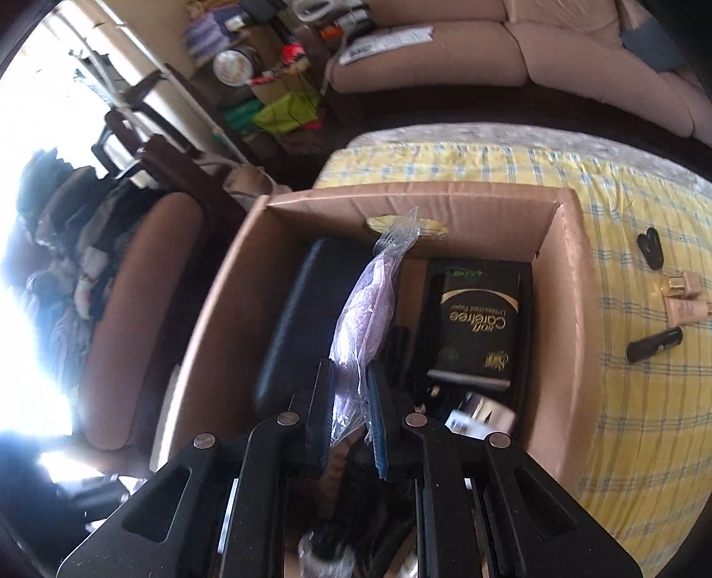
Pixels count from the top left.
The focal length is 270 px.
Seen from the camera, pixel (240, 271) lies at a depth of 19.2 cm.
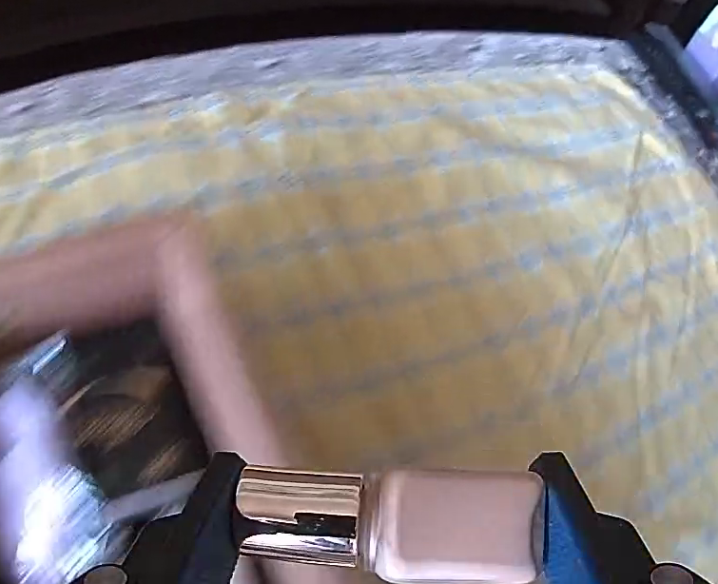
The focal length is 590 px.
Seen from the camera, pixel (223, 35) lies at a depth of 91.2 cm.
